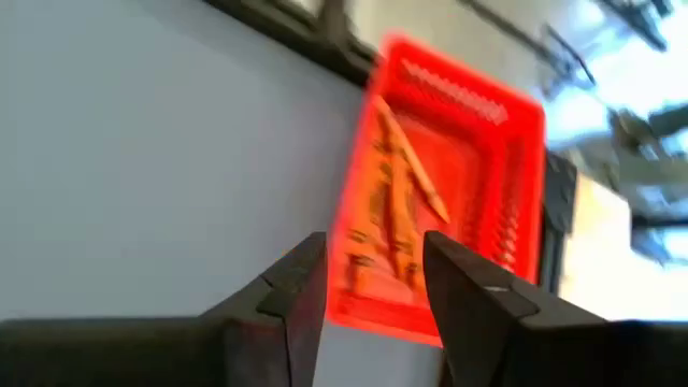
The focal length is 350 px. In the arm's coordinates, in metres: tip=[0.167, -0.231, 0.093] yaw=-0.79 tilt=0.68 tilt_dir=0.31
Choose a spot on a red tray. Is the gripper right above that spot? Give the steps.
Red tray: pixel (471, 123)
Where the gripper would land: (300, 262)
Offset right in the image ≈ 0.111 m
Offset up in the image ≈ 0.095 m
Image right, in the arm's axes = (cos(yaw), sin(yaw)) = (cos(-0.79), sin(-0.79)) = (0.704, -0.710)
Image up, in the arm's axes = (-sin(yaw), cos(yaw)) = (0.710, 0.704)
Move = offset right * image right + offset up * image up = 0.111 * (0.704, -0.710) + 0.095 * (0.710, 0.704) = (0.146, -0.012) m
New position = tip + move = (0.167, -0.231) + (0.146, -0.012) = (0.313, -0.243) m
Distance to move = sqrt(0.146^2 + (-0.012)^2) = 0.146 m
Lined up (within 0.02 m)? 0.146 >= 0.02, so no
